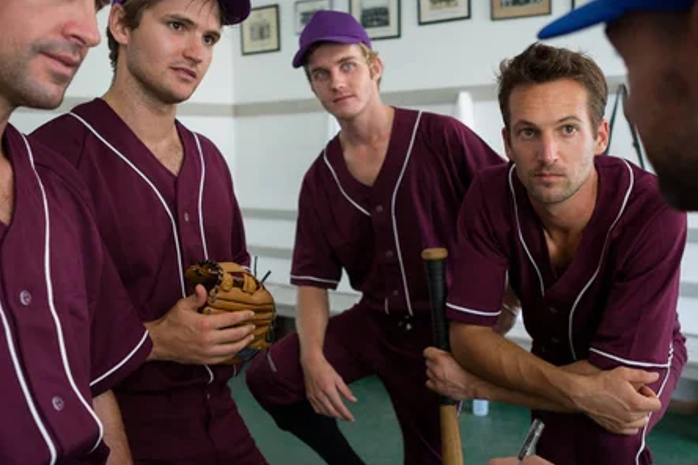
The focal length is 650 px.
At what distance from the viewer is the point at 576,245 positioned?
1792mm

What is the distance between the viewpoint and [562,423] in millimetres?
1833

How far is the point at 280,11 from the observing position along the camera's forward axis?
4.85 meters

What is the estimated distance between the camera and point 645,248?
1631 mm

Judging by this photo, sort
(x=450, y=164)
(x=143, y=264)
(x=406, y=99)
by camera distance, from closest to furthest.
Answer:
(x=143, y=264), (x=450, y=164), (x=406, y=99)

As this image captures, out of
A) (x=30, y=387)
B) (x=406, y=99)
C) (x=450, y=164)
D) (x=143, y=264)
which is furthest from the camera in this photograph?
(x=406, y=99)

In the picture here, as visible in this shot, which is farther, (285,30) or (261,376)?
(285,30)

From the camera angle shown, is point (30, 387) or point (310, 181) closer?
point (30, 387)

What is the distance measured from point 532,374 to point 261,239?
11.8 feet

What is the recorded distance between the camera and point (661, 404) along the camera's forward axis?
5.72ft

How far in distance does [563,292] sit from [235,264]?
2.95ft

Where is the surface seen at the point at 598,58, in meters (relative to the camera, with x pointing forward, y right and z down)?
(3.62, 1.38, -0.96)

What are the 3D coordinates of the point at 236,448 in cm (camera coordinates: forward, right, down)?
(180, -31, 60)

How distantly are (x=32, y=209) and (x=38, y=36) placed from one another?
29cm

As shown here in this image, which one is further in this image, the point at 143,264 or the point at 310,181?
the point at 310,181

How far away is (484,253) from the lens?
1856mm

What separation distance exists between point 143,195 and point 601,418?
4.25 feet

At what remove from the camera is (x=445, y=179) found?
2.40m

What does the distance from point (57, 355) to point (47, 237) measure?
21 cm

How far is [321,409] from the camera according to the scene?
2.42 metres

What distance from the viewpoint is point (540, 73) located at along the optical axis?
173cm

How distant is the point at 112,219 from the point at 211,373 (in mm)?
484

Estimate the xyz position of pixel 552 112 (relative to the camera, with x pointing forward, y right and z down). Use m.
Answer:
(1.70, 0.53, -0.31)
